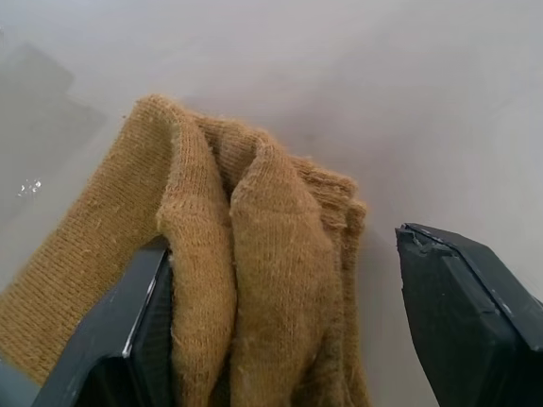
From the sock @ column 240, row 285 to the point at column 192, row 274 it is one centimetre.
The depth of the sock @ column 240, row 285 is eight centimetres.
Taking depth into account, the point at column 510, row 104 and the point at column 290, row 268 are ten centimetres apart.
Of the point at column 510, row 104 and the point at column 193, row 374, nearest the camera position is the point at column 193, row 374.
